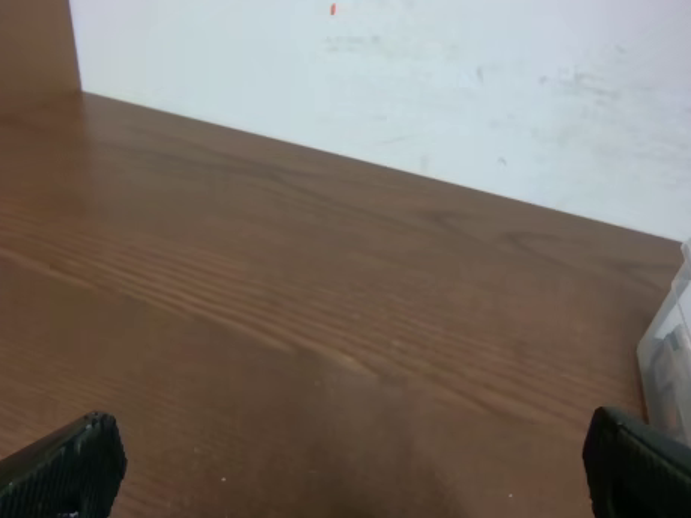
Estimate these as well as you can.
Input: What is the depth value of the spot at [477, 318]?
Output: 40.2 cm.
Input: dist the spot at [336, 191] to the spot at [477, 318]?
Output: 22.6 cm.
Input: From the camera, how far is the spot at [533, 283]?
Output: 45.8 cm.
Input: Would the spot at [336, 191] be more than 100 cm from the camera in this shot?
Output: Nope.
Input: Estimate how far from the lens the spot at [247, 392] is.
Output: 30.7 cm.
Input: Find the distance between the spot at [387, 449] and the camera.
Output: 28.8 cm.
